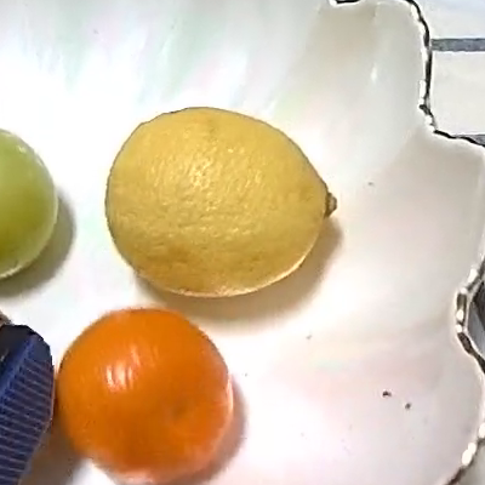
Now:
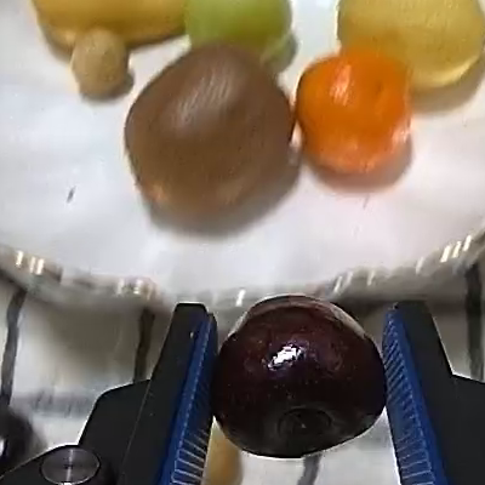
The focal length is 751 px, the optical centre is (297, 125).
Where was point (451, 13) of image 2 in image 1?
[262, 211]
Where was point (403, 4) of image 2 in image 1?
[188, 205]
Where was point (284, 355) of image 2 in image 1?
out of view
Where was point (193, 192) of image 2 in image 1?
out of view
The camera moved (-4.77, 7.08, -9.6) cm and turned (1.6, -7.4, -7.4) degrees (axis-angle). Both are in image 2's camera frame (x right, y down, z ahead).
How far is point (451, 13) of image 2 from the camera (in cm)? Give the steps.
Same point in image 1: (262, 211)
Lens distortion: small
Corrected for the turn = (262, 211) rotated by (-1.6, 7.4, 7.4) degrees = (347, 233)
Shift in y = 233 − 13 = 220 px
Pixels from centre = 233 − 125 = 108 px
Depth = (focal length × move down − pixels from centre × move ahead) / shift = (751 × 7.08 − 108 × (-9.6)) / 220 = (5317.08 − (-1036.8)) / 220 = 6353.88 / 220 = 28.9 cm
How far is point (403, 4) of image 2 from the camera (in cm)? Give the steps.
Same point in image 1: (188, 205)
Lens distortion: small
Corrected for the turn = (188, 205) rotated by (-1.6, 7.4, 7.4) degrees = (275, 217)
Shift in y = 217 − 4 = 213 px
Pixels from centre = 217 − 125 = 92 px
Depth = (focal length × move down − pixels from centre × move ahead) / shift = (751 × 7.08 − 92 × (-9.6)) / 213 = (5317.08 − (-883.2)) / 213 = 6200.28 / 213 = 29.1 cm
